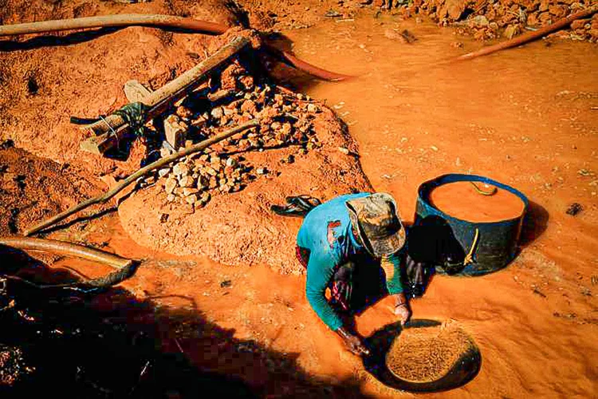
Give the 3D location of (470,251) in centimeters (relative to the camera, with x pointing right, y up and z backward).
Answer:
(142, -43, -326)

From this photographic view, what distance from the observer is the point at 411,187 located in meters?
4.50

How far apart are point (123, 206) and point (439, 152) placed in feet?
12.5

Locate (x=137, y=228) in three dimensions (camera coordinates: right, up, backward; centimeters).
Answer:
(-168, -30, -409)

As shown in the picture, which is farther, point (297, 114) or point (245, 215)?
point (297, 114)

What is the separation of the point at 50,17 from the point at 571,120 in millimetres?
7064

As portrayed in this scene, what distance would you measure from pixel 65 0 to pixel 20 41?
851 mm

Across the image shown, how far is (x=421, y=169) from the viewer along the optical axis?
4.73 m

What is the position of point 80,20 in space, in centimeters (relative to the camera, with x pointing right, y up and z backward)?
(-266, 217, -476)

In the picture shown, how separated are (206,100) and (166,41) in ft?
3.54

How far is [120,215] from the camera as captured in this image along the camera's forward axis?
430 cm

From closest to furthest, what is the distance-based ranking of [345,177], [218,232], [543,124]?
1. [218,232]
2. [345,177]
3. [543,124]

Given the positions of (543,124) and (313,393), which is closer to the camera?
(313,393)

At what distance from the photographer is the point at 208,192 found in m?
4.05

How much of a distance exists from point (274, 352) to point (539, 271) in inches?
96.8

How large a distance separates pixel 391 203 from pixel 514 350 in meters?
1.46

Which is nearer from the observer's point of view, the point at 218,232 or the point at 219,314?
the point at 219,314

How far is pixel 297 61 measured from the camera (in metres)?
6.36

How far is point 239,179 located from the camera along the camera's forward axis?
414cm

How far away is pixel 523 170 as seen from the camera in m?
4.61

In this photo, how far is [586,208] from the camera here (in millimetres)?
4074

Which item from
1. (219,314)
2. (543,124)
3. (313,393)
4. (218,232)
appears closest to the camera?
(313,393)

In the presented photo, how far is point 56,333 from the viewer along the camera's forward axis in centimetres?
236
